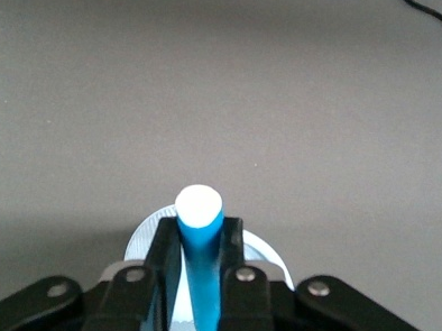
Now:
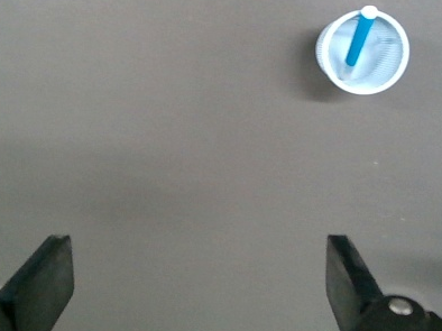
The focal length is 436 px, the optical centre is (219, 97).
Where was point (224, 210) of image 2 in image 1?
out of view
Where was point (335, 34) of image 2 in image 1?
hidden
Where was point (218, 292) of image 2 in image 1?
out of view
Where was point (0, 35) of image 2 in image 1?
out of view
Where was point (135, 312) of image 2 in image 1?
out of view
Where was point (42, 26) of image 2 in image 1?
out of view
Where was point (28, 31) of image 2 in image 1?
out of view
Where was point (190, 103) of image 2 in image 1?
out of view
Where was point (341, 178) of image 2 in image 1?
out of view
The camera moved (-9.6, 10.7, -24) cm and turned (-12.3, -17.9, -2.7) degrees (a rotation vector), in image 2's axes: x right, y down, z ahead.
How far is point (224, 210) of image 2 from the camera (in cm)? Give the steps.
Same point in image 1: out of view, so can't triangulate
Depth ≈ 59.7 cm
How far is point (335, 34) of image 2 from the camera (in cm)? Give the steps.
Same point in image 1: hidden, so can't triangulate
Depth ≈ 54.0 cm
